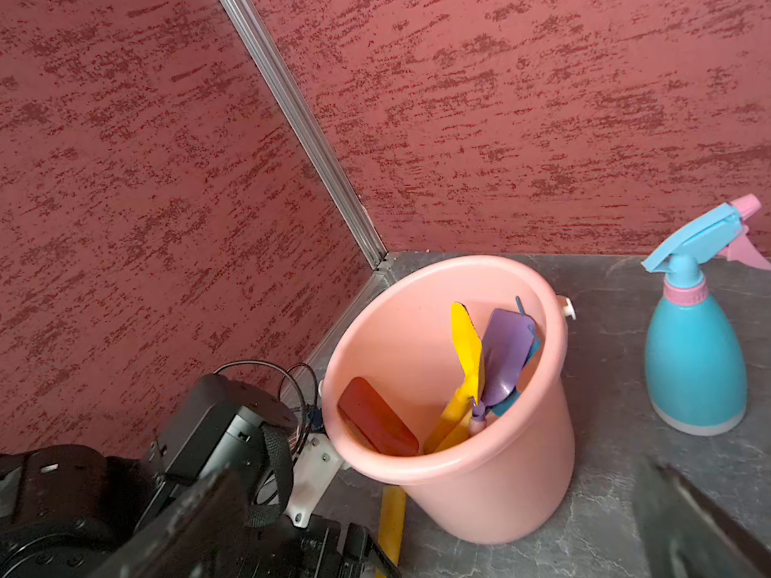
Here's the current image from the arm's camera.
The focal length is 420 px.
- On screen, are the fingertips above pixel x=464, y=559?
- yes
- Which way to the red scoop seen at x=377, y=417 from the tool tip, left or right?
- left
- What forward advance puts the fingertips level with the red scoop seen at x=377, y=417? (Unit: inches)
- 8.2 in
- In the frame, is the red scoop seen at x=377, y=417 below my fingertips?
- no
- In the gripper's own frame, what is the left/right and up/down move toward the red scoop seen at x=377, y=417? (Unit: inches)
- 2.0 in to the left and 7.8 in down
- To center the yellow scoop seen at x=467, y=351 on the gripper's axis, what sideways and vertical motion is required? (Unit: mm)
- 28 mm to the right and 152 mm down
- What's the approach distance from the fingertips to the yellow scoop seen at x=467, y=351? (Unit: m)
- 0.234 m
